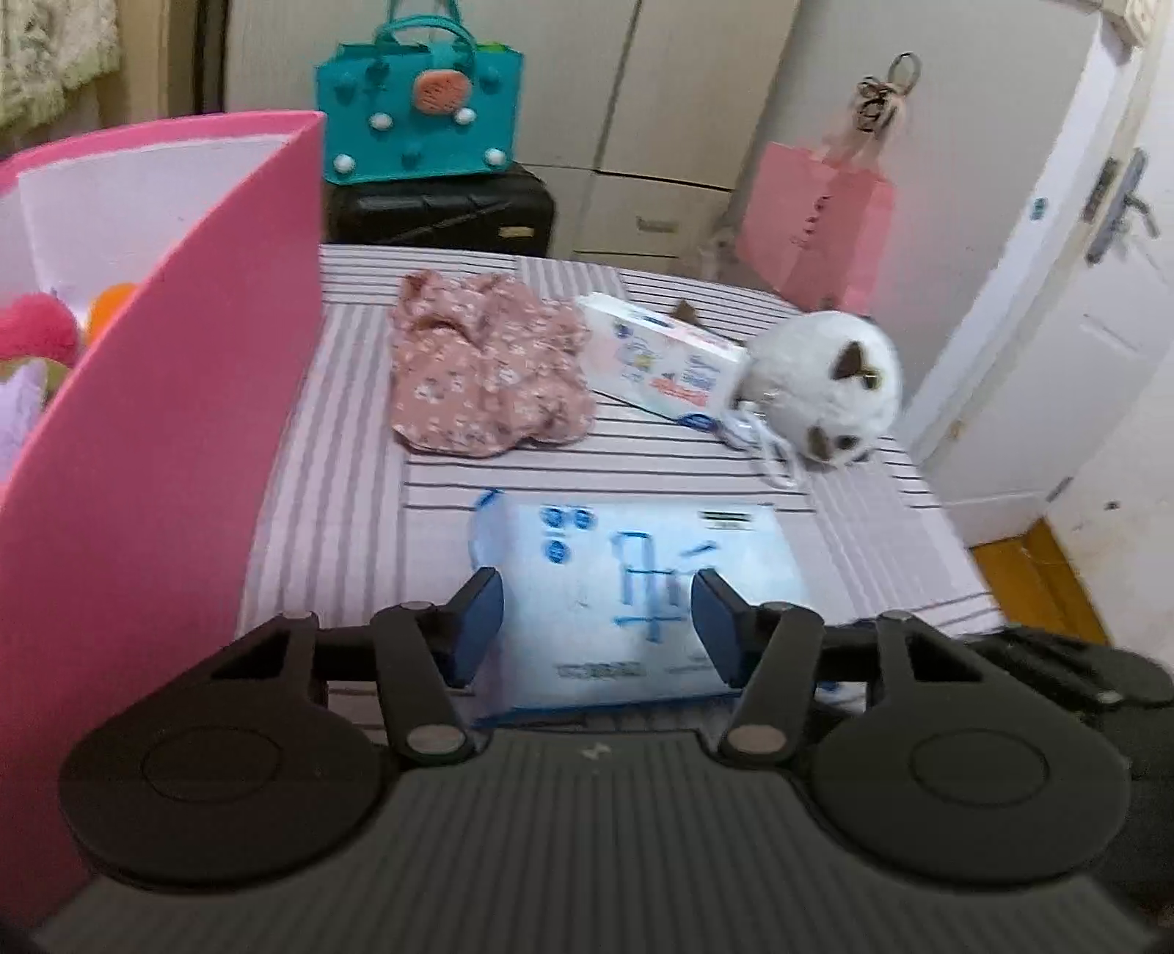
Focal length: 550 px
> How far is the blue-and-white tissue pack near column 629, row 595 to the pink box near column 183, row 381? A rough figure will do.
It comes to 14 cm.
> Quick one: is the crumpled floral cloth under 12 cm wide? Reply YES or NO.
YES
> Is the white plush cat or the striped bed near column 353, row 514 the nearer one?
The striped bed.
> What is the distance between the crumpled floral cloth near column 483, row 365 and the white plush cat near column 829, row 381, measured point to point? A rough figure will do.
15 cm or so.
